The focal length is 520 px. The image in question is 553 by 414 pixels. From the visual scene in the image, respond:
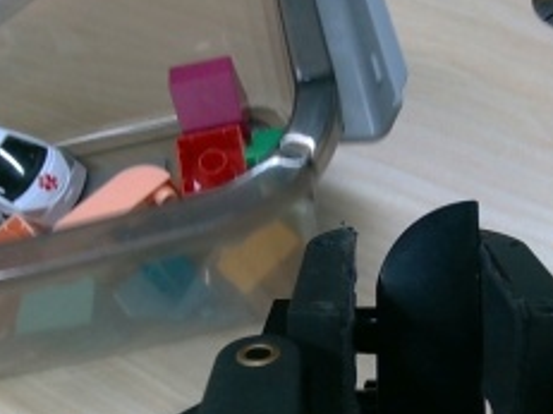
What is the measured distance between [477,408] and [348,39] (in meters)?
0.130

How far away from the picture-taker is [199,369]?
0.239 m

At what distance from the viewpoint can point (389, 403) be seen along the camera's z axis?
86 mm

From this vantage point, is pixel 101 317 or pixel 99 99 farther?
pixel 99 99

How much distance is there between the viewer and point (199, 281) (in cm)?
17.7

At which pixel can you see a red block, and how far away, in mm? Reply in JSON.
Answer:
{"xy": [211, 163], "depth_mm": 263}

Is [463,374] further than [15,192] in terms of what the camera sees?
No

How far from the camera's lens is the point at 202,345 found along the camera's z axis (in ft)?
0.798

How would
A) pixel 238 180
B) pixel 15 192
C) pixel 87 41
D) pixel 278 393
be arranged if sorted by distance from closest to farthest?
pixel 278 393 → pixel 238 180 → pixel 15 192 → pixel 87 41

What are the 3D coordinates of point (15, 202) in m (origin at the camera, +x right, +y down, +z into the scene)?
(-0.120, -0.002, 0.268)

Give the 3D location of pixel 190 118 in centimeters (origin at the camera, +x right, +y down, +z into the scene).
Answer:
(-4.1, -4.3, 27.2)

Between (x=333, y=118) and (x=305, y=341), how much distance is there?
0.221ft

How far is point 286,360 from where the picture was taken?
70 millimetres

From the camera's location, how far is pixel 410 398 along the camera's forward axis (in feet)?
0.281

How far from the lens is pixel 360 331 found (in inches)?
3.53

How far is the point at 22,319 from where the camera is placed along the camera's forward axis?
0.177 meters

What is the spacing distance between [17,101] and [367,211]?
221 millimetres

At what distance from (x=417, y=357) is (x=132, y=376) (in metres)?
0.187
